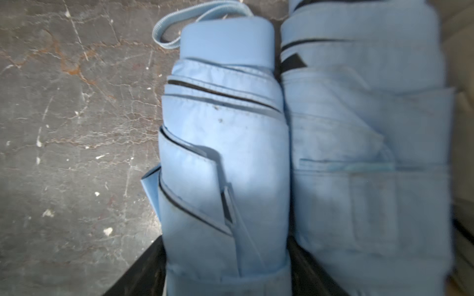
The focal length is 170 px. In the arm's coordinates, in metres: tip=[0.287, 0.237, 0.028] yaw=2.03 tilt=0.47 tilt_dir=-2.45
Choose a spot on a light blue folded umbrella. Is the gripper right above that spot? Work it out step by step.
Light blue folded umbrella: pixel (223, 154)
Where the gripper would land: (239, 228)
Gap right in the picture ≈ -0.005 m
Gap up in the picture ≈ 0.049 m
Picture right, in the arm's axes = (cos(yaw), sin(yaw)) = (cos(2.03), sin(2.03)) = (-0.443, 0.896)
Picture up, in the arm's axes = (-sin(yaw), cos(yaw)) = (-0.896, -0.443)
Move = gap right · picture right + gap up · picture up = -0.005 · (-0.443, 0.896) + 0.049 · (-0.896, -0.443) = (-0.042, -0.026) m
New position = tip + move = (0.287, 0.237) + (-0.042, -0.026) = (0.245, 0.211) m
Distance to move = √((-0.042)² + (-0.026)²) = 0.049 m
Lined up (within 0.02 m)? 0.049 ≥ 0.02, so no
